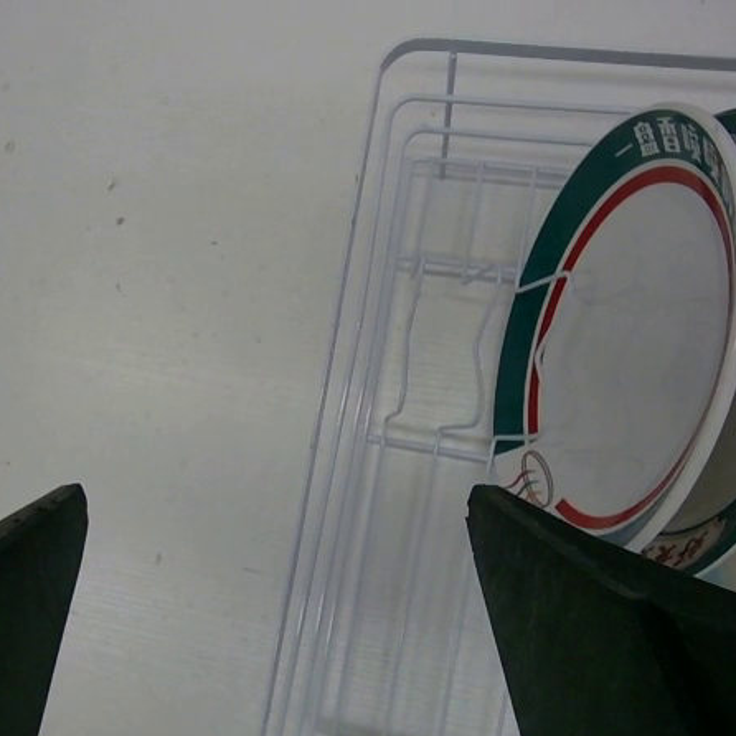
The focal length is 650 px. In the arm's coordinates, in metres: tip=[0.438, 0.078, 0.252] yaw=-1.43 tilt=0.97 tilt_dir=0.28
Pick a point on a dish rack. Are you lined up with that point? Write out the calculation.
Dish rack: pixel (349, 413)
Going straight down, the gripper lands at: (362, 487)
Offset right in the image ≈ -0.007 m
Offset up in the image ≈ 0.045 m
Image right, in the arm's axes = (cos(yaw), sin(yaw)) = (cos(-1.43), sin(-1.43)) = (0.140, -0.990)
Image up, in the arm's axes = (-sin(yaw), cos(yaw)) = (0.990, 0.140)
Move = offset right * image right + offset up * image up = -0.007 * (0.140, -0.990) + 0.045 * (0.990, 0.140) = (0.044, 0.013) m
Target = tip + move = (0.438, 0.078) + (0.044, 0.013) = (0.482, 0.091) m
Length of the move = sqrt(0.044^2 + 0.013^2) = 0.046 m
Lined up (within 0.02 m)? 0.046 >= 0.02, so no
